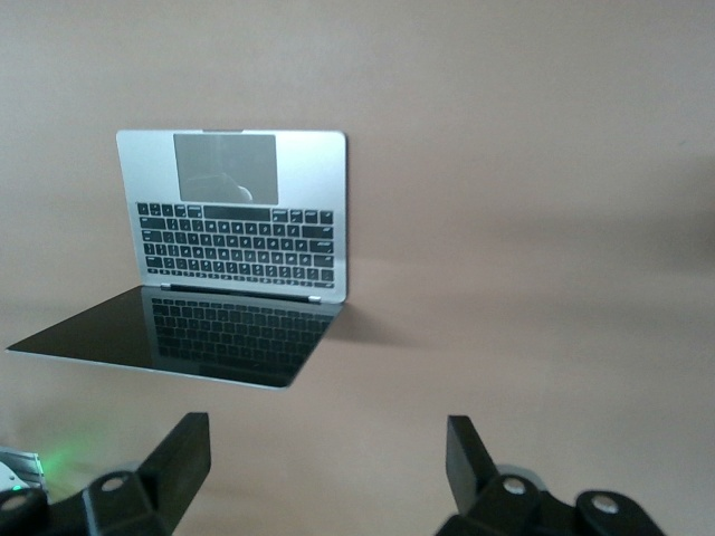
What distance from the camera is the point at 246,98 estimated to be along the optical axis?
1.675 feet

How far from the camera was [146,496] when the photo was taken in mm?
108

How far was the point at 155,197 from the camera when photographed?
0.567 m

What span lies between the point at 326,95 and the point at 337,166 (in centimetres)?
8.1

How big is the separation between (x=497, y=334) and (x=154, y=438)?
58.0cm

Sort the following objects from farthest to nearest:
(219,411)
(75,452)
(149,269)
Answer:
(75,452) > (219,411) > (149,269)

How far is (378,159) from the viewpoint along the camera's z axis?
501 millimetres

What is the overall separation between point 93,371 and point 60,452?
21.8cm

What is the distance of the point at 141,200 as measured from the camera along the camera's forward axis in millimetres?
574

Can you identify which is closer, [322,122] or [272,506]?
[322,122]

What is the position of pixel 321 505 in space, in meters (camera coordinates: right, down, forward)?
(-0.062, 0.374, 0.682)

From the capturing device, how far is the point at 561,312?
0.512m

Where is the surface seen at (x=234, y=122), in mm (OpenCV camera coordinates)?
(-153, -179, 522)

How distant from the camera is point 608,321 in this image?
504 mm

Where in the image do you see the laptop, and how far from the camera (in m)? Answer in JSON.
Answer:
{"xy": [229, 256], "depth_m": 0.571}

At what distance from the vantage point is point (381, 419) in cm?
60.9

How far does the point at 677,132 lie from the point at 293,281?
45.6 centimetres

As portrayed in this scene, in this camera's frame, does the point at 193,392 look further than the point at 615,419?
Yes
